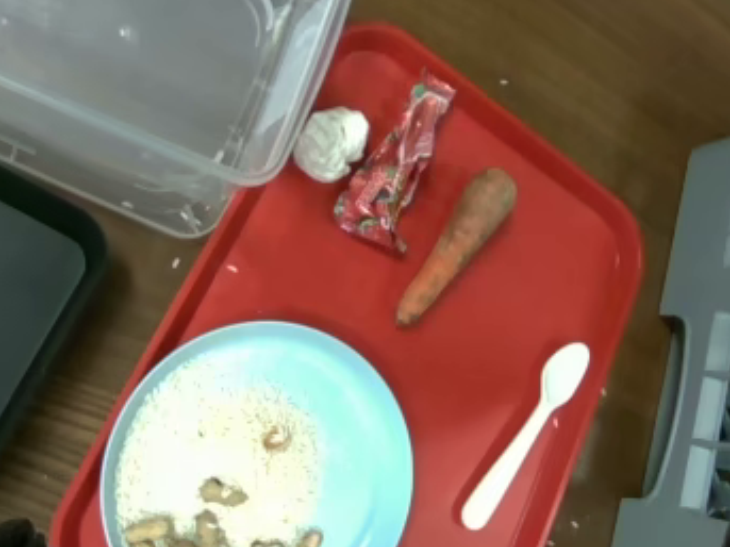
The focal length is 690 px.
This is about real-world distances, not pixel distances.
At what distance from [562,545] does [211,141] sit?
0.37m

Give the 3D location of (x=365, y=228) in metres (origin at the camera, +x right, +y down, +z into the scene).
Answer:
(0.000, -0.028, 0.454)

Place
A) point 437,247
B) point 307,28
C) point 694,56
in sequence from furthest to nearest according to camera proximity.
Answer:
point 694,56, point 437,247, point 307,28

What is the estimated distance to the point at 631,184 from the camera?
56.8 cm

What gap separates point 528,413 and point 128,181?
311 millimetres

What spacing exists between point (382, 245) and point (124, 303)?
16.8 centimetres

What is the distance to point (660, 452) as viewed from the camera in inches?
20.43

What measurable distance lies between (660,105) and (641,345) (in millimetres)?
211

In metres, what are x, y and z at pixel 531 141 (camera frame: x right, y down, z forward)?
(0.124, -0.098, 0.516)

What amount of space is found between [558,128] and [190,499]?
38.3 cm

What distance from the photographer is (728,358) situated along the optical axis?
48.8 centimetres

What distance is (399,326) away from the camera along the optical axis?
464mm

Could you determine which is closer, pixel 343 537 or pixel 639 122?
pixel 343 537

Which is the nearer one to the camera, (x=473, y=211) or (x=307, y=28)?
(x=307, y=28)

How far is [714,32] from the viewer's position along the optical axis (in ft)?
2.09

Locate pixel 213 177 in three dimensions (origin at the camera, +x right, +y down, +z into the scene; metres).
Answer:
(-0.073, -0.046, 0.343)

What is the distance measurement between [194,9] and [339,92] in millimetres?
103

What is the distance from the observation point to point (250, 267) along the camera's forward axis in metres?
0.43

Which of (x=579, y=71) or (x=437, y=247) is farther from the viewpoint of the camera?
(x=579, y=71)

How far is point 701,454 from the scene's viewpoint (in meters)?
0.48

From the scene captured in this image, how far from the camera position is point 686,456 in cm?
48.3

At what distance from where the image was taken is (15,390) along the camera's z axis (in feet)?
1.21

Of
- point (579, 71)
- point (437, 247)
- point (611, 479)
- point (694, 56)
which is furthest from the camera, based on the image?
point (694, 56)
